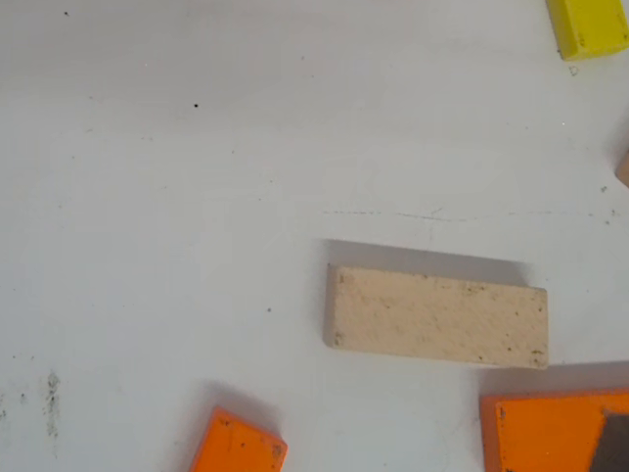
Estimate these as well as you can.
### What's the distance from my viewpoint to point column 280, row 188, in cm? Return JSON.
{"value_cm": 27.4}

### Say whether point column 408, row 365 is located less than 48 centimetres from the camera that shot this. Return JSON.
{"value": true}

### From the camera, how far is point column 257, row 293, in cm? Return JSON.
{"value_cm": 27.0}

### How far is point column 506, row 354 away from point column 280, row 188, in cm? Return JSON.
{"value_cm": 10.7}

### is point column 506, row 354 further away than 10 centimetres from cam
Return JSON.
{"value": true}

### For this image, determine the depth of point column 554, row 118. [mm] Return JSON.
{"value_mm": 302}

